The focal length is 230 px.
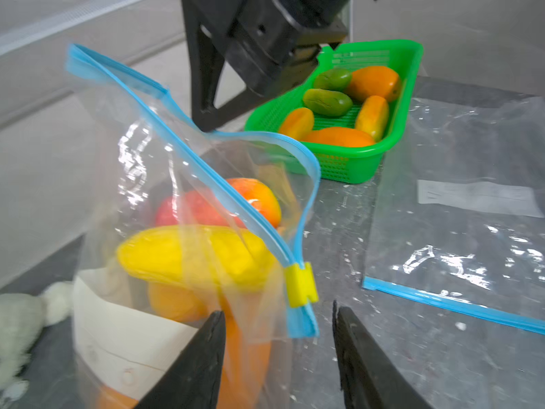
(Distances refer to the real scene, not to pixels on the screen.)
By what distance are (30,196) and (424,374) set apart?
67.6 cm

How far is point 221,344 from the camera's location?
0.316 feet

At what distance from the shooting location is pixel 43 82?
1.285 feet

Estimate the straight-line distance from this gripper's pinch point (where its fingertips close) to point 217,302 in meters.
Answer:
0.051

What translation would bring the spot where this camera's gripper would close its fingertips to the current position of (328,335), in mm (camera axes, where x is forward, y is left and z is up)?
(169, -61, -94)

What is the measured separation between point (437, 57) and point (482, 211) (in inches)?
18.55

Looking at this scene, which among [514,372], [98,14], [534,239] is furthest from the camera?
[98,14]

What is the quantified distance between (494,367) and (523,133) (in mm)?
364

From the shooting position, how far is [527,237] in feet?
0.889

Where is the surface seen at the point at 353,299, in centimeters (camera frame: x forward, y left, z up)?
(28.1, -10.0, -10.9)

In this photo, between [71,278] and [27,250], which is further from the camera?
[27,250]

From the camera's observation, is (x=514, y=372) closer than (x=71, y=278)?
Yes

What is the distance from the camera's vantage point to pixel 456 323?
24.1cm

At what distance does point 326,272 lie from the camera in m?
0.311

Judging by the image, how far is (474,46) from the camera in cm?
49.8

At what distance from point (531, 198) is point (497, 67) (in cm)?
37.5

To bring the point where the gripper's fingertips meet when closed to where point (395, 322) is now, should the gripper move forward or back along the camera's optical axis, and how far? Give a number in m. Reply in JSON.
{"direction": "forward", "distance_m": 0.159}

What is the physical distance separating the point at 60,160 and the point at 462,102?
2.655 feet

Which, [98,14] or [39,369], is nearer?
[98,14]

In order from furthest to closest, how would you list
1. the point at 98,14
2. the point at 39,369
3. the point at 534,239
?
1. the point at 39,369
2. the point at 98,14
3. the point at 534,239

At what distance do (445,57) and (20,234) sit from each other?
1.025 meters

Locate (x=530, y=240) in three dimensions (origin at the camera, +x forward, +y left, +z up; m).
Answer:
(0.268, -0.313, -0.041)

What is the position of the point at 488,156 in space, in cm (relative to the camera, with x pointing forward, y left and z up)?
(35.5, -35.0, 7.3)

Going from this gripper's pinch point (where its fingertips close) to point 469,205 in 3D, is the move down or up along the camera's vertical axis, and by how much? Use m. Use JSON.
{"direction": "up", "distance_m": 0.046}

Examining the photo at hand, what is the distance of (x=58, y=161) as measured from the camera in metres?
0.453

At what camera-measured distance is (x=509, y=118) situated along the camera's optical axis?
0.391 meters

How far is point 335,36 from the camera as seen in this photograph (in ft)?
0.421
